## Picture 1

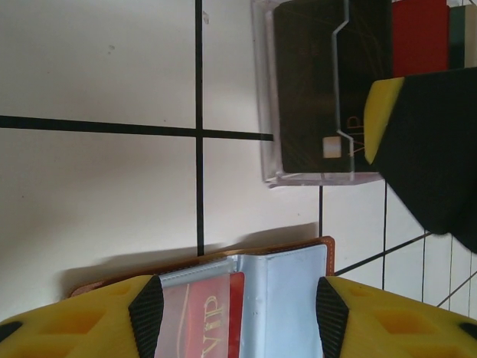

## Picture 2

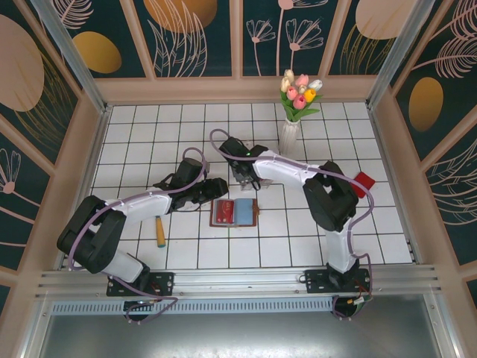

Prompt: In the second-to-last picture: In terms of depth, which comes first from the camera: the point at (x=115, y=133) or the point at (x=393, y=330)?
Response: the point at (x=393, y=330)

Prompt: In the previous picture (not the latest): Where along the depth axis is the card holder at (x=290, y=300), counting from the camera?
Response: 18.0 cm

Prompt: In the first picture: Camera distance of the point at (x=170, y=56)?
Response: 13.6 cm

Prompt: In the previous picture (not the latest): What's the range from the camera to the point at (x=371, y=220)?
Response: 26.2 cm

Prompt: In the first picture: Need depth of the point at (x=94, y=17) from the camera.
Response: 11.5 cm

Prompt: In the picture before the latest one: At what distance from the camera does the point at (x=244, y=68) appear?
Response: 16.4 cm

